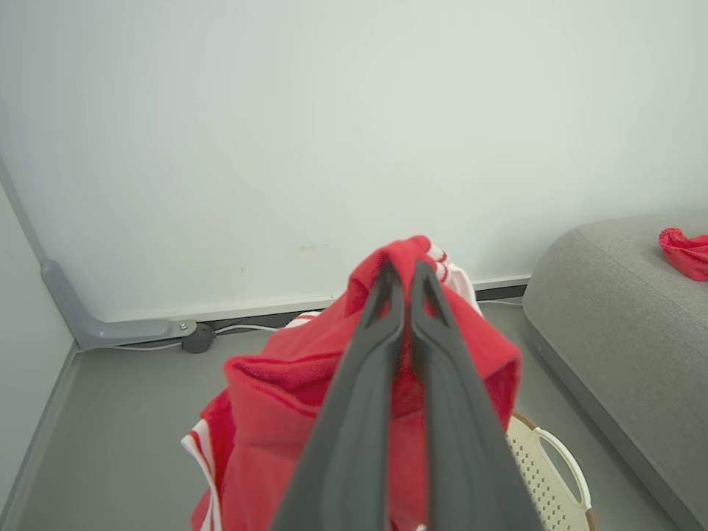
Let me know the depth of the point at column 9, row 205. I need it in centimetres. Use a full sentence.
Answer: Along the camera's viewing axis, the point at column 9, row 205 is 47.4 centimetres out.
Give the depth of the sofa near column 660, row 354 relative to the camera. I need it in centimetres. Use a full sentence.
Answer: The sofa near column 660, row 354 sits 42.8 centimetres from the camera.
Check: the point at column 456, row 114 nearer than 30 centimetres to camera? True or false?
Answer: False
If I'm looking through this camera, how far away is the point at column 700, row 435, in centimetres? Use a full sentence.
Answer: From the lens, the point at column 700, row 435 is about 38.1 centimetres away.
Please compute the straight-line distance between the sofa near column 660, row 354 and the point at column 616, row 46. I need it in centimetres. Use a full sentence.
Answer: Going straight from the sofa near column 660, row 354 to the point at column 616, row 46 covers 50.2 centimetres.
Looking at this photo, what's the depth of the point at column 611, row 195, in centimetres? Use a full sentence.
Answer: The camera sees the point at column 611, row 195 at a depth of 74.9 centimetres.
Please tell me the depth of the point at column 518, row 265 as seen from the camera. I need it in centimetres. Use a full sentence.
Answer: The point at column 518, row 265 lies at roughly 82.2 centimetres from the camera.
